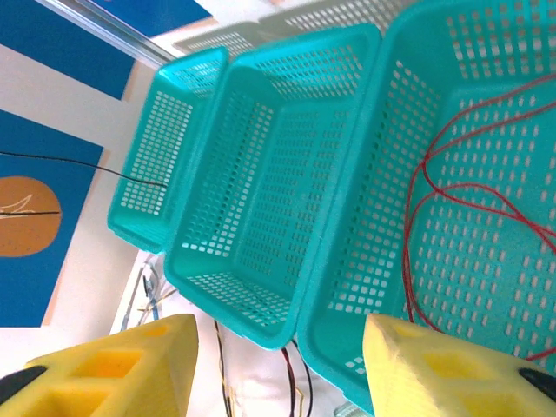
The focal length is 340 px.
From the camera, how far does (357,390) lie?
0.860 ft

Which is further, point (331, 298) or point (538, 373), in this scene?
point (331, 298)

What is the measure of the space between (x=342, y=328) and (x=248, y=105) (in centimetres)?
36.1

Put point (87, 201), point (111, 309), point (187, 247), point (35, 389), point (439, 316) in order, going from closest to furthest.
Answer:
1. point (35, 389)
2. point (439, 316)
3. point (187, 247)
4. point (87, 201)
5. point (111, 309)

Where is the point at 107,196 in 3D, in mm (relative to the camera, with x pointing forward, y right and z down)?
(770, -383, -27)

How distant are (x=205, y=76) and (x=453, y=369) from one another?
65.9 centimetres

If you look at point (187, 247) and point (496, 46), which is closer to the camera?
point (496, 46)

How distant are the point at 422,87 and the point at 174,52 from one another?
23.24 inches

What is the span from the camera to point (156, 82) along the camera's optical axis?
2.310 ft

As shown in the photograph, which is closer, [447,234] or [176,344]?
[176,344]

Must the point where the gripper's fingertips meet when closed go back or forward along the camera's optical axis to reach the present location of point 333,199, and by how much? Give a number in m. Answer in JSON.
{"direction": "forward", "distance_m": 0.229}

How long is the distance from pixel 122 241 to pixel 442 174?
0.718 meters

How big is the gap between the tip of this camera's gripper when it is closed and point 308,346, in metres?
0.228

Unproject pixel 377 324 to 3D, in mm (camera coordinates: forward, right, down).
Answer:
(83, 25, 28)

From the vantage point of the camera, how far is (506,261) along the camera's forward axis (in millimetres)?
304

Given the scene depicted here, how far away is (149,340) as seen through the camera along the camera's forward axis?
0.245 feet

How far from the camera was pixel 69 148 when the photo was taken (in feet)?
2.298

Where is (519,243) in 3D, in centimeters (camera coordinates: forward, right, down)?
(30.1, 21.6, 3.1)

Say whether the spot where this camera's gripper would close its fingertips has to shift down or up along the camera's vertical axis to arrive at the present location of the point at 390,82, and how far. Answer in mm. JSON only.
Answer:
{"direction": "up", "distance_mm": 156}

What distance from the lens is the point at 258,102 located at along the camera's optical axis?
0.542 metres

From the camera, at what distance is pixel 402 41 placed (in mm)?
327

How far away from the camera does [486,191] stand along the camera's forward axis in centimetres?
32.8

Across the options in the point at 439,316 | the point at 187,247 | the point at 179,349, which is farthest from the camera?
the point at 187,247

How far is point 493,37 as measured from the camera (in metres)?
0.303

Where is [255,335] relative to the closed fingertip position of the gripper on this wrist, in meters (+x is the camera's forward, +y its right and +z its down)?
(0.250, -0.022, 0.095)

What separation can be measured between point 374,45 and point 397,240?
19.9cm
